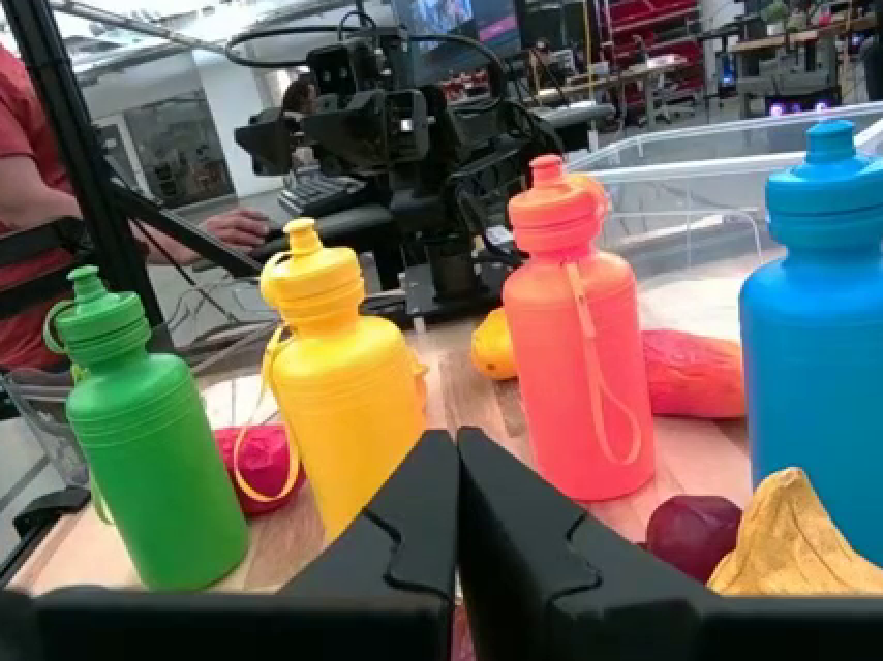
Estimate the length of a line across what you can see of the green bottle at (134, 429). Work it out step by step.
Real size ≈ 6.8 cm
Endpoints: (83, 450), (202, 403)
Size in pixels = √((202 − 83)² + (450 − 403)²) = 128 px
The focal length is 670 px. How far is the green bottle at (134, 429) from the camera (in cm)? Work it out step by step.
Distance = focal length × real size ÷ size in pixels = 670 × 6.8 ÷ 128 = 35.6 cm
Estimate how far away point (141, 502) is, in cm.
37.9
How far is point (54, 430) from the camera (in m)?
0.59
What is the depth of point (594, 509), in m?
0.39
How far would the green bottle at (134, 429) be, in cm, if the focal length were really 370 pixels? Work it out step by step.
Distance = focal length × real size ÷ size in pixels = 370 × 6.8 ÷ 128 = 19.7 cm
